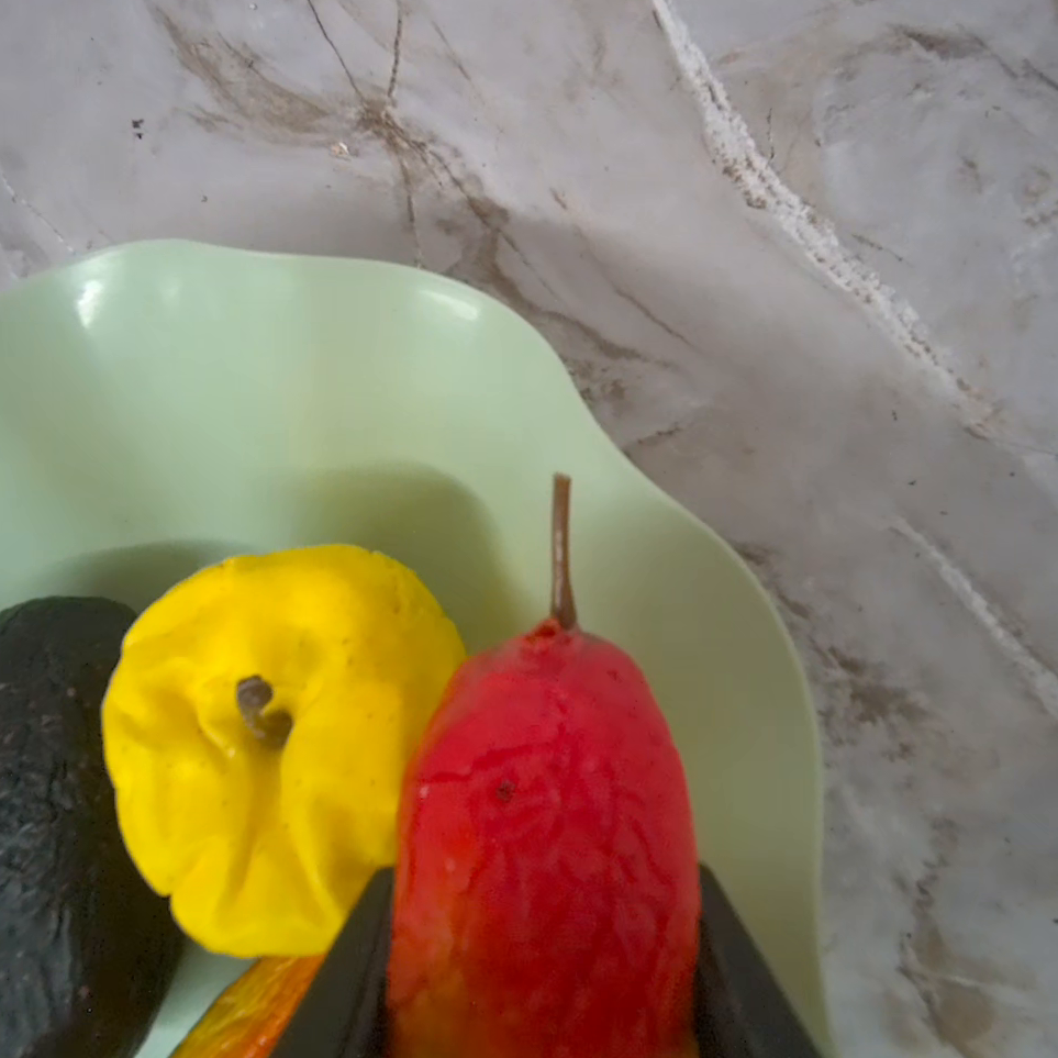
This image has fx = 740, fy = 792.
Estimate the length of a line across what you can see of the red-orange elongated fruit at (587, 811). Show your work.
Real span: about 3.1 cm
Edges: (399, 811), (690, 811)
Span in the image = 690 - 399 = 291 px
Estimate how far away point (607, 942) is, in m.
0.07
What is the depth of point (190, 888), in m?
0.11
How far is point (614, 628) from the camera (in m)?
0.14
